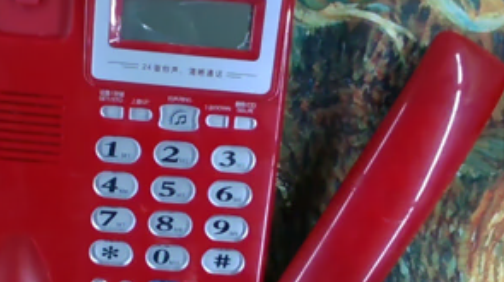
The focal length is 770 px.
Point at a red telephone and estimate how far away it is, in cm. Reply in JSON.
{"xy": [111, 192], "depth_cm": 40.0}
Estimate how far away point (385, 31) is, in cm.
43.5
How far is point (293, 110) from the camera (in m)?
0.445
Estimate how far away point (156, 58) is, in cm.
38.7
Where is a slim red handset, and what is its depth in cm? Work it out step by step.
Pixel: (400, 176)
Edges: (349, 176), (420, 223)
Size in pixels = √((420 − 349)² + (223 − 176)²) = 85 px
Real size ≈ 4.5 cm
Distance from the camera = focal length × real size ÷ size in pixels = 770 × 4.5 ÷ 85 = 40.8 cm
